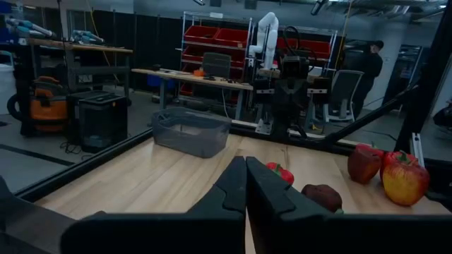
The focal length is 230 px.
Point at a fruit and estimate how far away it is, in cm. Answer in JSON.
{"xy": [364, 161], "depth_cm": 52.7}
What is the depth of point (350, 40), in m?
3.89
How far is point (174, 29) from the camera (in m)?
3.59
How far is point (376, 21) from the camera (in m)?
3.85
